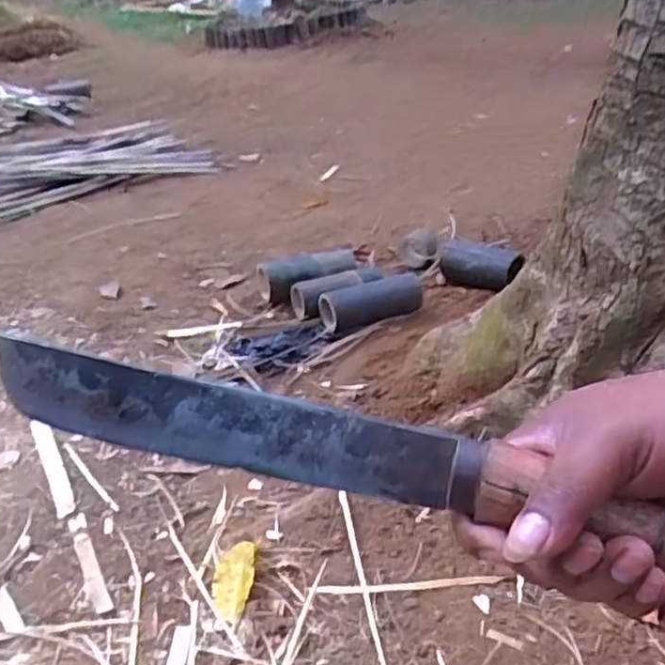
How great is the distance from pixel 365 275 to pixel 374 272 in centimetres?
4.2

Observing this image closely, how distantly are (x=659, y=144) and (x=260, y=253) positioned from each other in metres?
1.38

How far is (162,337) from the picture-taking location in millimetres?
1607

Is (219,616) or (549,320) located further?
(549,320)

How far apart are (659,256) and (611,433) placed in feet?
2.29

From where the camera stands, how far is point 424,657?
754mm

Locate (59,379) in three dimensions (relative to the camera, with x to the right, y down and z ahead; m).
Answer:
(-0.124, 0.022, 0.319)

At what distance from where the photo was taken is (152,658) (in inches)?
32.26

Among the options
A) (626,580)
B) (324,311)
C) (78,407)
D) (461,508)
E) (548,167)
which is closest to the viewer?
(626,580)

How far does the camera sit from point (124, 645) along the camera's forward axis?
0.84 m

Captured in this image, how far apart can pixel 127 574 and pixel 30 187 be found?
2.05m

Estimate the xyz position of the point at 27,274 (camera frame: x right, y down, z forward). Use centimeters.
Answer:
(-83.8, -15.5, 195.3)

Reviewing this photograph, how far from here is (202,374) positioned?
1.46m

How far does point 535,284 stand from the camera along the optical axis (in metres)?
1.11

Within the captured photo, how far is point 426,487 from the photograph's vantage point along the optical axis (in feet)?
0.94

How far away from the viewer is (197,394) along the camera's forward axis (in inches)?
12.07

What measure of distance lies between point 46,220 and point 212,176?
26.74 inches

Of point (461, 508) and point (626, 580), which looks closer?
point (626, 580)

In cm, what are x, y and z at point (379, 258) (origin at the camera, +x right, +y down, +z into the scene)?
(14.1, -21.1, 199.2)

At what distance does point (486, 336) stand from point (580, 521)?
1015 mm

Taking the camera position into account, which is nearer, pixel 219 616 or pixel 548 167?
pixel 219 616

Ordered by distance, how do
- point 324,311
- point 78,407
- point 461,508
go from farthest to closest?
point 324,311 → point 78,407 → point 461,508

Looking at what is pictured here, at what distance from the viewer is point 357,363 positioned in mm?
1522
